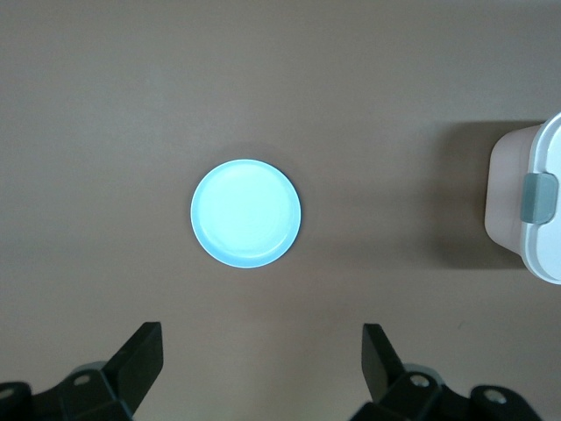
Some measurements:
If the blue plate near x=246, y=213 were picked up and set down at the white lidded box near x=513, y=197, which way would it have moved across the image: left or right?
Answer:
Right
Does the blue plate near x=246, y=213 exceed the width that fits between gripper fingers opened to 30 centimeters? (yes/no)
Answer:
No
